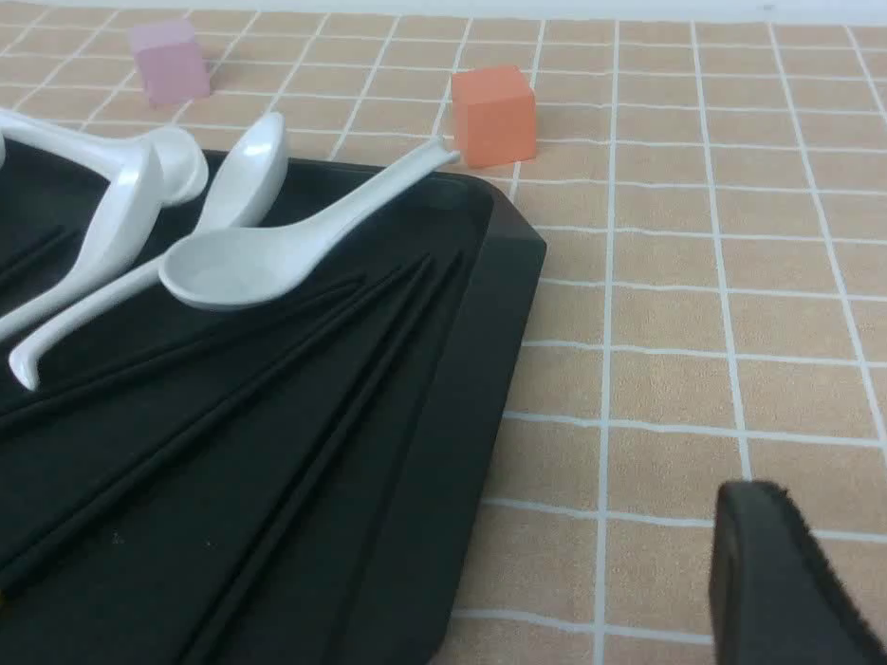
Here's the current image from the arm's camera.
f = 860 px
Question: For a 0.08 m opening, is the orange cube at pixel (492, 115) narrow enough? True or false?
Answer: true

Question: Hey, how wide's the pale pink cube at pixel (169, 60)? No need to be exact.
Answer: 0.04 m

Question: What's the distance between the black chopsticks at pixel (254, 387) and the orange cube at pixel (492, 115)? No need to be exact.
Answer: 0.19 m

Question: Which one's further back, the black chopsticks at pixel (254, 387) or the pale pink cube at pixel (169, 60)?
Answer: the pale pink cube

